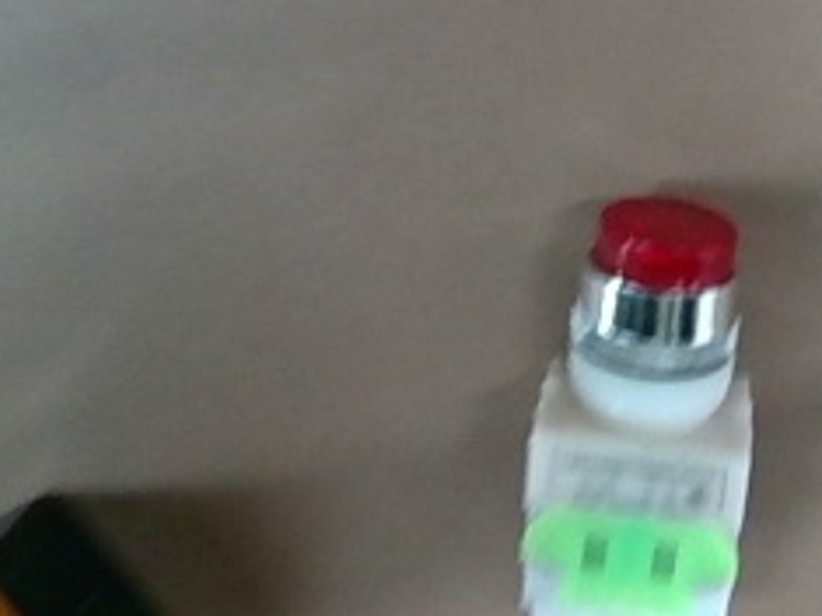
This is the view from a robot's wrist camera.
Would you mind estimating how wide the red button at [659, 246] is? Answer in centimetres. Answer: 2.1
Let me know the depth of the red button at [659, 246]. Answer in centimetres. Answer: 21.7
